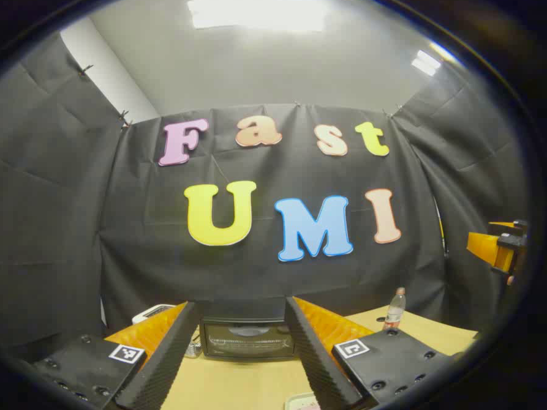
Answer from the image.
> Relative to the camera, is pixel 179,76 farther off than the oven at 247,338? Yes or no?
yes
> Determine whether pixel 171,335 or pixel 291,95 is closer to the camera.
pixel 171,335
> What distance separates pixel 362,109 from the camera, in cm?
126.4 centimeters
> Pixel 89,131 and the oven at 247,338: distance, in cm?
141.5 centimeters
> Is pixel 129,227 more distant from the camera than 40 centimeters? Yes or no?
yes
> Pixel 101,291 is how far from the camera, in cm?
65.3 centimeters
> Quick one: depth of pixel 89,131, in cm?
68.4 centimeters
